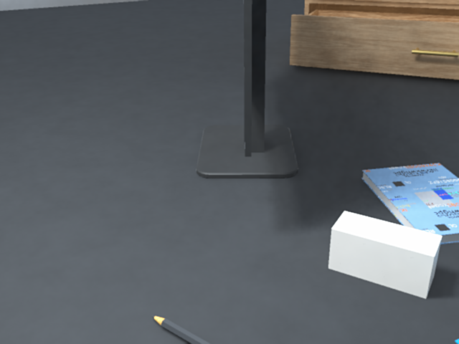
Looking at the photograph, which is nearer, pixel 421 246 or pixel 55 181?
pixel 421 246

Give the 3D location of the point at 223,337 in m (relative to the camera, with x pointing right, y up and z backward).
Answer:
(-0.006, -0.168, -0.516)

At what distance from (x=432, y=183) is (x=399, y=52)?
61.7cm

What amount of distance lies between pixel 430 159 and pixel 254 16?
0.392 m

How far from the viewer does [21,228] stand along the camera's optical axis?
0.708 metres

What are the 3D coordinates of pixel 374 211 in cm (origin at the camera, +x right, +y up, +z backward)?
(20.8, -5.7, -73.2)

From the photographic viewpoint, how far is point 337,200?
2.503 ft

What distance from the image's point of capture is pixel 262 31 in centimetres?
80.6

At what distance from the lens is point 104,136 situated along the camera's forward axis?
39.55 inches

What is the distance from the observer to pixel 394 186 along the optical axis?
0.767 meters

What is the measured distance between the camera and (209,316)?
54.4 cm

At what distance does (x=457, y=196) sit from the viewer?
737mm

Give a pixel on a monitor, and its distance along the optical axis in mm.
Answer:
(229,138), 958 mm

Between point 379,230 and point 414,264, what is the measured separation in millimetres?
54

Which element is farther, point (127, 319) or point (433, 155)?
point (433, 155)

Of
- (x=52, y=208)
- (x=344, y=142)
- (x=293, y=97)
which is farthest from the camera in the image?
(x=293, y=97)

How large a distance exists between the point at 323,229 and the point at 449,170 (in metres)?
0.295

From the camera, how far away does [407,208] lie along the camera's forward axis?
708 mm
